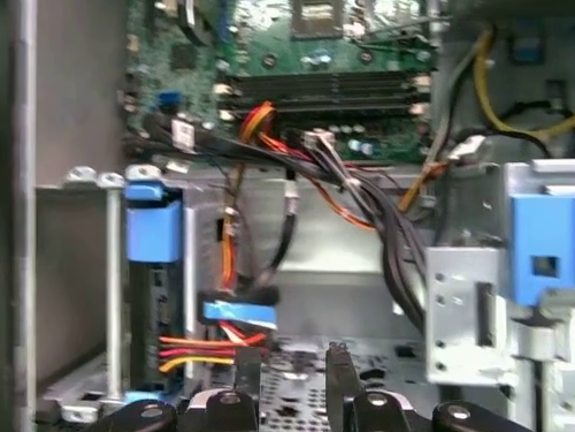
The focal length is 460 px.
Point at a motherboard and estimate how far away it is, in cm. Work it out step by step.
Pixel: (286, 5)
Edges: (130, 33), (426, 33)
Span in pixels = 426 - 130 = 296 px
Physical span ≈ 23.6 cm
Depth = focal length × physical span / span in pixels = 460 × 23.6 / 296 = 36.7 cm
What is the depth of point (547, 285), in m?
0.19
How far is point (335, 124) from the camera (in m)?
0.35
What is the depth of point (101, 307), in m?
0.34
